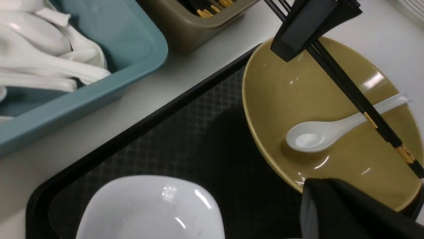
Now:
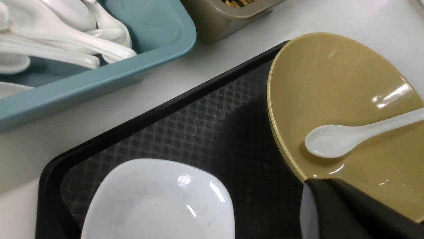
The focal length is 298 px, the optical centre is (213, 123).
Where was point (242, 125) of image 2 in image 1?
[225, 131]
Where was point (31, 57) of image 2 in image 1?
[7, 88]
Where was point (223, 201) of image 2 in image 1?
[211, 209]
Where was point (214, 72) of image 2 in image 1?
[192, 81]
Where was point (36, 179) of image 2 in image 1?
[22, 209]
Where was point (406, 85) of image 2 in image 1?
[378, 74]
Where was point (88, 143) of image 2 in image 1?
[72, 166]
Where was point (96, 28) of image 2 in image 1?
[71, 50]
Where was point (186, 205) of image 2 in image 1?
[175, 217]
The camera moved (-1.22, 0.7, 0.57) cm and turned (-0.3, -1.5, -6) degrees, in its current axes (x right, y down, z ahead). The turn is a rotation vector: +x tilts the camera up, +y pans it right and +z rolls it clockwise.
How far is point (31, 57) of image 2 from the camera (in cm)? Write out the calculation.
Match in image 1: (7, 88)
Lens distortion: small
Corrected for the turn = (7, 88) rotated by (0.3, 1.5, 6) degrees = (23, 66)
Shift in y = 66 - 57 = 9 px, too small to triangulate
Depth by eye: about 29.1 cm
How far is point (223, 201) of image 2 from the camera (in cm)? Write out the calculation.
Match in image 1: (211, 209)
Lens distortion: small
Corrected for the turn = (211, 209) rotated by (0.3, 1.5, 6) degrees = (210, 207)
Shift in x = 210 - 223 = -13 px
Pixels from centre = 210 - 213 = -3 px
Depth = (focal length * move right - pixels from centre * move ahead) / shift = (298 * (-1.22) - (-3) * 0.57) / (-13) = (-363.56 - (-1.71)) / (-13) = -361.85 / (-13) = 27.8 cm
